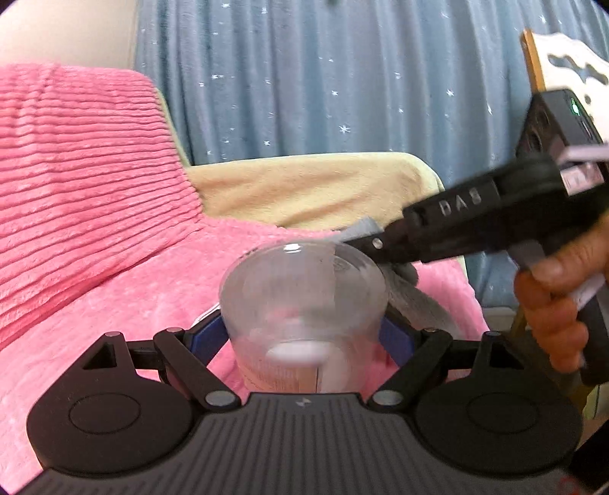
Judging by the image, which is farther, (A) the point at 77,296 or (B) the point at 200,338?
(A) the point at 77,296

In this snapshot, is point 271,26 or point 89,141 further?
point 271,26

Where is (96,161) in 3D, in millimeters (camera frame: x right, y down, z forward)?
(-349, -153, 367)

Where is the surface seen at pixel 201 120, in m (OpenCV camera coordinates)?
(-0.268, -0.340, 0.649)

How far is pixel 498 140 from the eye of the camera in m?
0.585

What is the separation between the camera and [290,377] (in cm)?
11.3

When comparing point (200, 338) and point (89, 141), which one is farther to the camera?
point (89, 141)

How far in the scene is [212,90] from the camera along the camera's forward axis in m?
0.662

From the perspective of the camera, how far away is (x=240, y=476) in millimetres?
39

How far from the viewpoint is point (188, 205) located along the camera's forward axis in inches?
23.03

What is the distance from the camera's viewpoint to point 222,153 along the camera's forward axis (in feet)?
2.472

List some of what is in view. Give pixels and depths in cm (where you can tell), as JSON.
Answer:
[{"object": "beige cover", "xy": [305, 190], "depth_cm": 56.4}, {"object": "grey-blue cloth", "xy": [415, 301]}, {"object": "clear plastic cup", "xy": [305, 297]}, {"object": "pink ribbed cushion", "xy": [84, 183], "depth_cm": 34.2}, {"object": "blue star-patterned curtain", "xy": [324, 76], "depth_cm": 65.5}]

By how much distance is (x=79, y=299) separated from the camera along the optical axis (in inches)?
12.60

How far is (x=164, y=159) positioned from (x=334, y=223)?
38.9 cm

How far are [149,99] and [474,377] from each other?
2.314ft

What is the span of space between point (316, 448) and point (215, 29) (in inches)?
34.74

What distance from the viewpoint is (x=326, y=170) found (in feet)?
1.748

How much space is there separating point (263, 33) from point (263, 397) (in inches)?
32.97
